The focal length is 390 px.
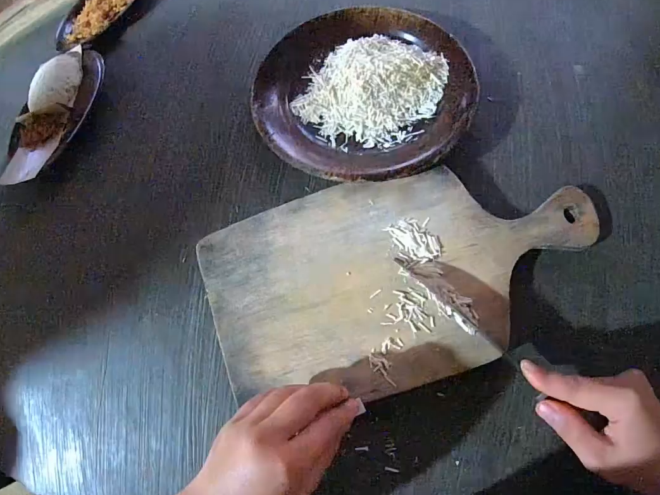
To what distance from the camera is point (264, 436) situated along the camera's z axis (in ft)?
0.64

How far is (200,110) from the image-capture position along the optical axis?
0.36 m

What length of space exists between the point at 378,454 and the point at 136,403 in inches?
8.66

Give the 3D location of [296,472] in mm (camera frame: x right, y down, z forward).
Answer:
(-19, 131, 200)

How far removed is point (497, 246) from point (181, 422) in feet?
0.96

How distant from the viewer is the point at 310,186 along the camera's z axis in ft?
1.06

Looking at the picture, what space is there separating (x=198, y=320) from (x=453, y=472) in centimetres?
24.2

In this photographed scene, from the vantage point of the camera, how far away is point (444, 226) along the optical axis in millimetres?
279

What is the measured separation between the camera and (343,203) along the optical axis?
29.3 cm

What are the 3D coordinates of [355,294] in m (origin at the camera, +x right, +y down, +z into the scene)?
(0.018, 0.034, 0.279)

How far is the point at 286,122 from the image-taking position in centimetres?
32.4

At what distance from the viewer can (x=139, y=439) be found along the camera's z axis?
0.29 meters

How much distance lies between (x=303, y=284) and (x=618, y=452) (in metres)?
0.25

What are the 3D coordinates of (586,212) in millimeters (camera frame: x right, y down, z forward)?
(206, -37, 264)

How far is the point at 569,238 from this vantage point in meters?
0.26

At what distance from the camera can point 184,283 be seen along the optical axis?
319mm

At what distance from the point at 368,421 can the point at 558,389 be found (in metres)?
0.14

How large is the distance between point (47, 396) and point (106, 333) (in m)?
0.13
